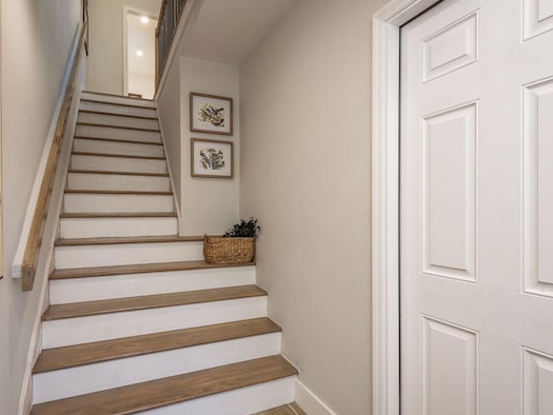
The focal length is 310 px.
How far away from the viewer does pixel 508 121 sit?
38.7 inches

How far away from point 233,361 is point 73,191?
6.33ft

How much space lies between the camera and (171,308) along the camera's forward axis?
1958mm

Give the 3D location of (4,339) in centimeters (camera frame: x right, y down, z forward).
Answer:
(-102, 50, 113)

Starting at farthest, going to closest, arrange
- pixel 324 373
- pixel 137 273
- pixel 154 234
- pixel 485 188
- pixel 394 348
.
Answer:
pixel 154 234
pixel 137 273
pixel 324 373
pixel 394 348
pixel 485 188

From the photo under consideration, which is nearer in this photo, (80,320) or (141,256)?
(80,320)

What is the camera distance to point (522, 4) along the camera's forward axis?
3.13 feet

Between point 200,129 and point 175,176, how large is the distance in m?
0.57

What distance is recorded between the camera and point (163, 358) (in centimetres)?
174

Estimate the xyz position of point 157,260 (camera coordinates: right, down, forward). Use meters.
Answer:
(-0.92, 0.41, 2.38)

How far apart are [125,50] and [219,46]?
3.88 m

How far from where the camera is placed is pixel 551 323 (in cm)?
88

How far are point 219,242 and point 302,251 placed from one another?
772 millimetres

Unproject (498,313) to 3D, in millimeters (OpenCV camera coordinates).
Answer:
(688, 330, 999)

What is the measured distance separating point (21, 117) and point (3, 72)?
302 mm

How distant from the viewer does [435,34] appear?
1198 millimetres

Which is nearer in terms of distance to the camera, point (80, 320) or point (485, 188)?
point (485, 188)

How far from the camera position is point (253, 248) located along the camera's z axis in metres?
2.48

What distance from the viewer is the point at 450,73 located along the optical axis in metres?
1.15

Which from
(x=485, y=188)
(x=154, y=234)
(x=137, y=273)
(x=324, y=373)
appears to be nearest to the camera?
(x=485, y=188)

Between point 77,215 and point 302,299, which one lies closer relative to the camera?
point 302,299

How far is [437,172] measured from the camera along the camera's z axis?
46.7 inches

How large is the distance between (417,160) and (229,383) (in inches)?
58.8
